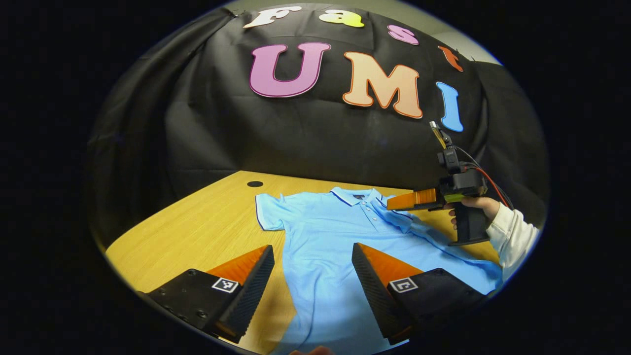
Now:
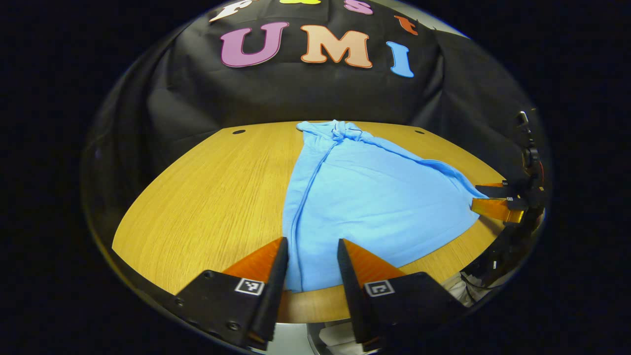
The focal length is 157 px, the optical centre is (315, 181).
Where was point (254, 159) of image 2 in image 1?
hidden
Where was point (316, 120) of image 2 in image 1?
[350, 181]
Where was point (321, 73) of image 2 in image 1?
[364, 121]
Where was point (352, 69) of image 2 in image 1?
[400, 119]
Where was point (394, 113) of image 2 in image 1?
[438, 176]
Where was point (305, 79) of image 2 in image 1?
[344, 127]
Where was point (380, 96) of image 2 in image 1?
[426, 156]
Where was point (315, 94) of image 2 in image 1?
[355, 149]
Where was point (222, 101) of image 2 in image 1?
[243, 138]
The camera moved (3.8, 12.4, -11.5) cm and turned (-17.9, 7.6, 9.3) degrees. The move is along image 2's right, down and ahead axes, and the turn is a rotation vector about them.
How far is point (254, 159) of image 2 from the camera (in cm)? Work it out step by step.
Match in image 1: hidden, so can't triangulate
Estimated depth ≈ 33.2 cm
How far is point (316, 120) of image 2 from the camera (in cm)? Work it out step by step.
Match in image 1: (350, 181)
Lens distortion: too large to triangulate
Estimated depth ≈ 70.0 cm
